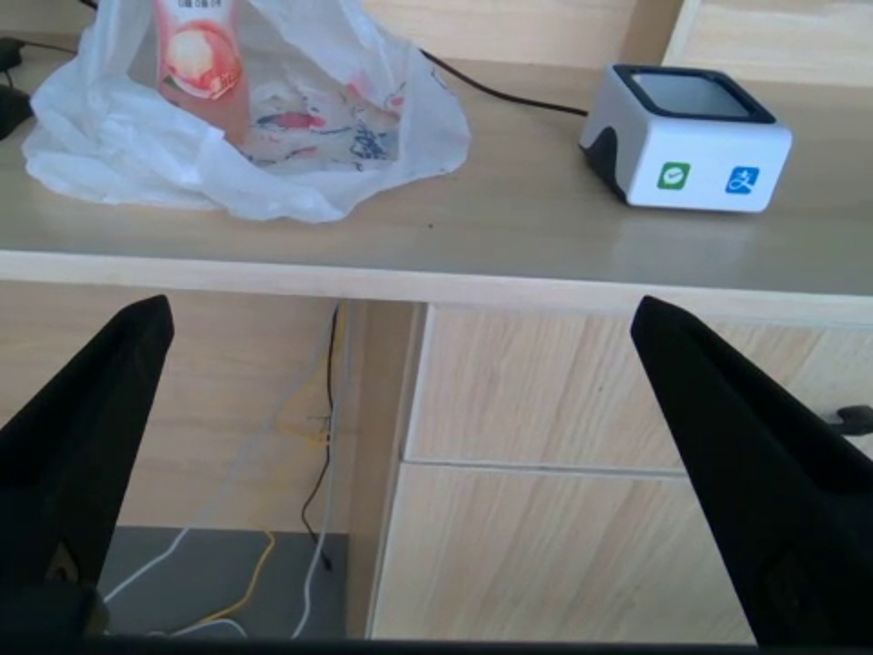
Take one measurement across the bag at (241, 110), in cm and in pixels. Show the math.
True span ≈ 30.0 cm
Edge pixels: (35, 110), (461, 110)
Span in the image = 461 - 35 = 426 px
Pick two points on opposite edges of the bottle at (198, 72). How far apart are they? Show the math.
True span ≈ 5.7 cm
Edge pixels: (158, 74), (242, 70)
Span in the image = sqrt((242 - 158)^2 + (74 - 70)^2) = 84 px
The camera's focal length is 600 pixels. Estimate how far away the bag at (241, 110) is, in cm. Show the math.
Distance from the camera = focal length * true span / span in the image = 600 * 30.0 / 426 = 42.3 cm
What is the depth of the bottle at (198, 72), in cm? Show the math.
Distance from the camera = focal length * true span / span in the image = 600 * 5.7 / 84 = 40.7 cm
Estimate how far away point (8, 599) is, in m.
0.065
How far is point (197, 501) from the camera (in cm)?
121.5
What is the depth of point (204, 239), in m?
0.336
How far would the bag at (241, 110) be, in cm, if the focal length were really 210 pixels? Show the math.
Distance from the camera = focal length * true span / span in the image = 210 * 30.0 / 426 = 14.8 cm
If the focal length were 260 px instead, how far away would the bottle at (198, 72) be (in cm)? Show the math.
Distance from the camera = focal length * true span / span in the image = 260 * 5.7 / 84 = 17.6 cm
